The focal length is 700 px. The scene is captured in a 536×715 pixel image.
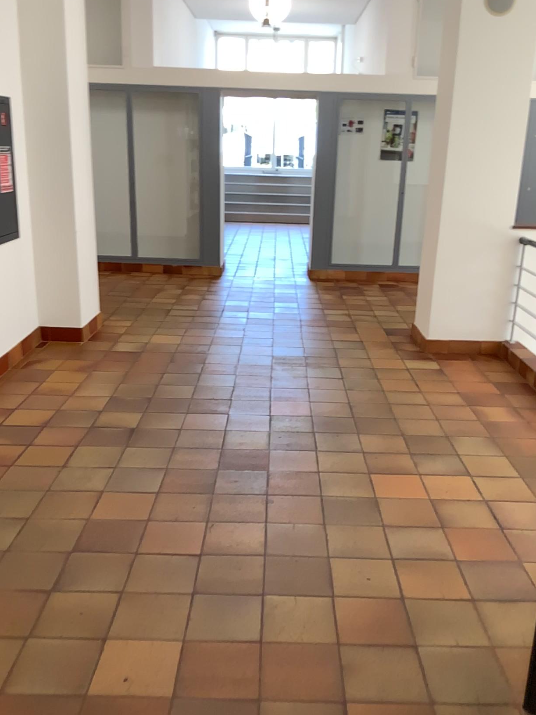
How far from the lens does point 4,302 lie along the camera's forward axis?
4.82m

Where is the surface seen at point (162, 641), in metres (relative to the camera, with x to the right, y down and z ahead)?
(-0.35, 0.93, 2.30)

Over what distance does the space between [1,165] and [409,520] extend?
3444 millimetres

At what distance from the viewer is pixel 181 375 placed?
4.91 meters

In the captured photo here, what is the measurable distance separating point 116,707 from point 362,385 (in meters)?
3.08

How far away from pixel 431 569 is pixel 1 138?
3.79m

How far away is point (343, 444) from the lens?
384cm

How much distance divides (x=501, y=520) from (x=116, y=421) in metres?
2.20

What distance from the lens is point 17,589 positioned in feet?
8.42

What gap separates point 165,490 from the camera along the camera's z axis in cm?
330

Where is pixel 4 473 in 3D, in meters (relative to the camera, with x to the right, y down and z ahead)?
(-1.28, 0.57, 3.44)

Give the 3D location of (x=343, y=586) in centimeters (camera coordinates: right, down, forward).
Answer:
(28, 85, 261)

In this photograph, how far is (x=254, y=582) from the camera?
2621 mm

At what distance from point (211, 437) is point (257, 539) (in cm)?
108

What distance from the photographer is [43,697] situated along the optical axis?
2.06m

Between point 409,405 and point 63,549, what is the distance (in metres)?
2.41

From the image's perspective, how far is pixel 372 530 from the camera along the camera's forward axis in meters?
2.99

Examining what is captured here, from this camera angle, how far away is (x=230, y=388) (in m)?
4.67
